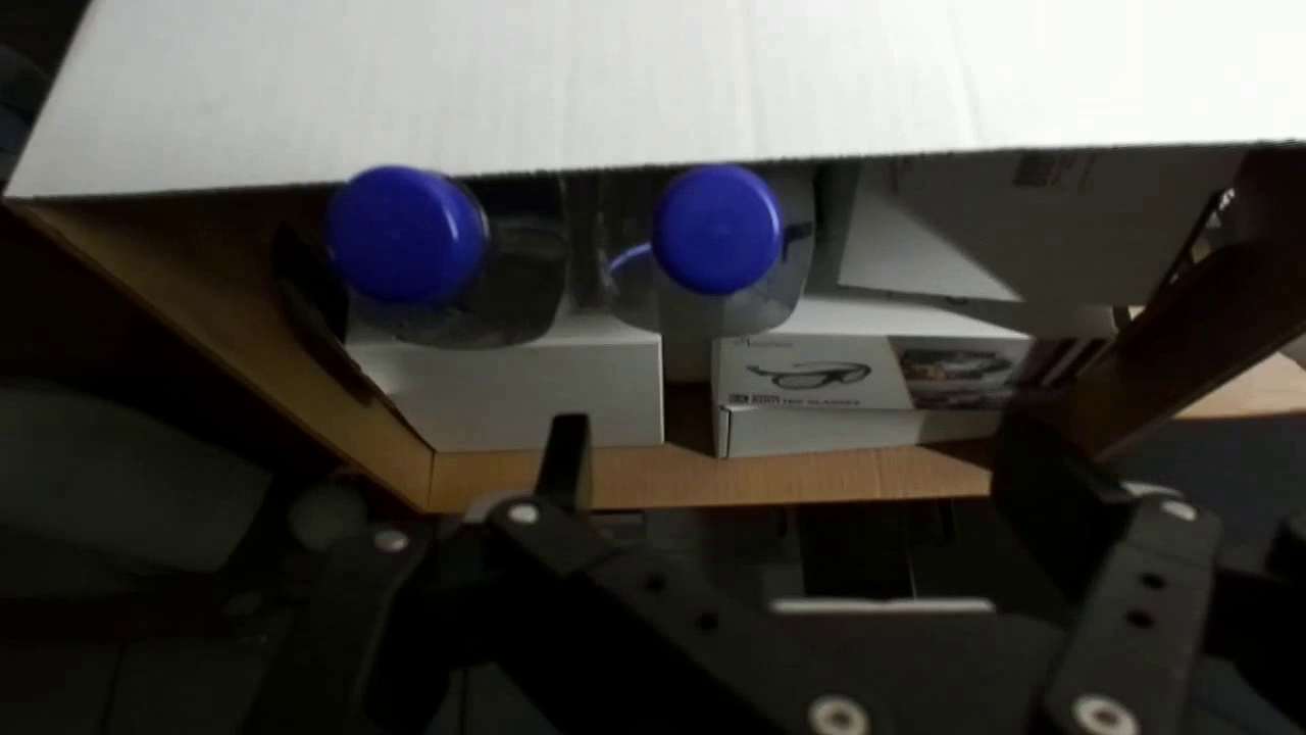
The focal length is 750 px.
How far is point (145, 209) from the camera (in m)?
0.223
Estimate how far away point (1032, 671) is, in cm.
8.5
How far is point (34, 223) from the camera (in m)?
0.190
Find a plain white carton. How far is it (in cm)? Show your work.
Position in the image: (478, 399)
Edges: (375, 383), (661, 374)
Apparent size = √((661 - 375)² + (383 - 374)²) = 286 px
Physical size ≈ 14.0 cm
Depth = focal length × physical size / apparent size = 750 × 14.0 / 286 = 36.7 cm
